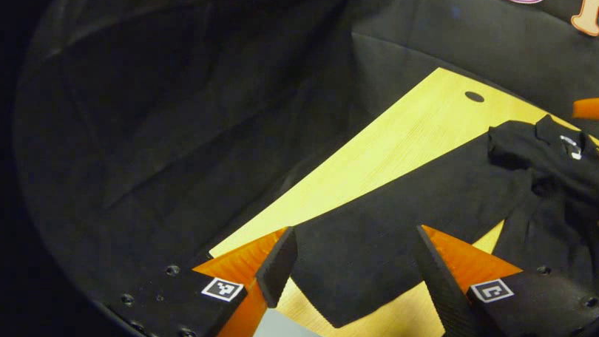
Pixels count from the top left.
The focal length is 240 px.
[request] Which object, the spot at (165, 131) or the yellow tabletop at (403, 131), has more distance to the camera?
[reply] The spot at (165, 131).
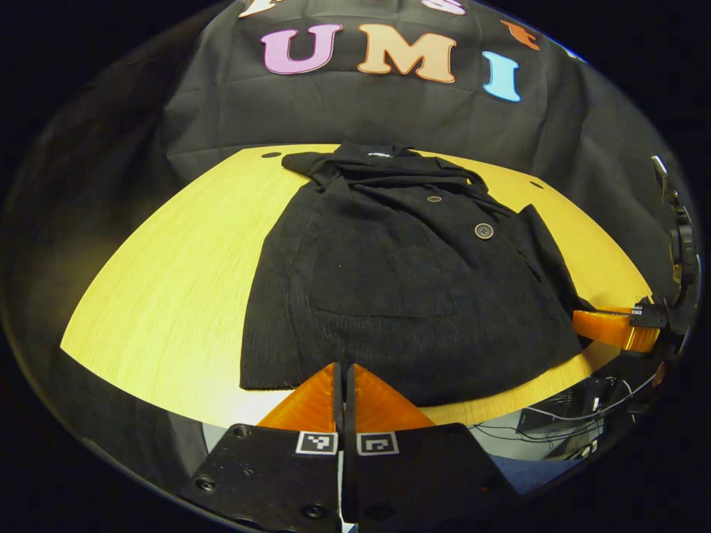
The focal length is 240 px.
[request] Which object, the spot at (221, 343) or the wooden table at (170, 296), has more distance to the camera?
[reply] The wooden table at (170, 296).
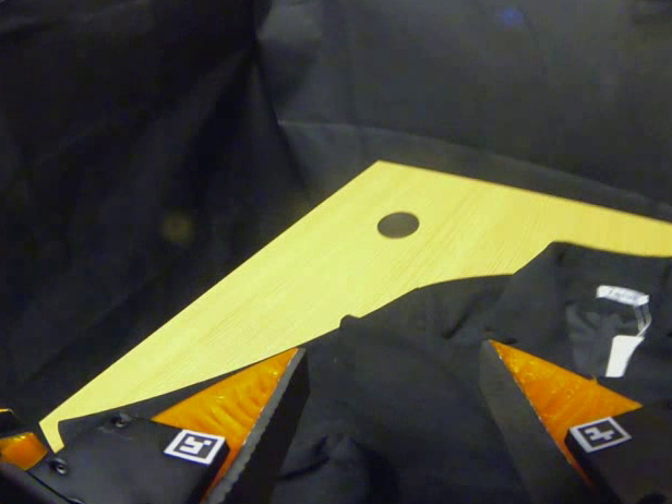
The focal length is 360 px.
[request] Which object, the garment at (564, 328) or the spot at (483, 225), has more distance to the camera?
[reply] The spot at (483, 225).
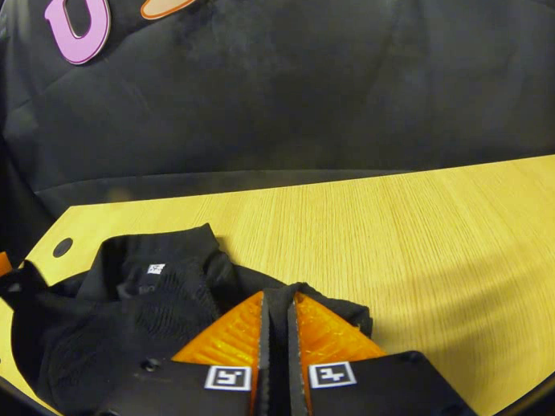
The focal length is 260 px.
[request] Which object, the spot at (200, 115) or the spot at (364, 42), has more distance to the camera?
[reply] The spot at (200, 115).
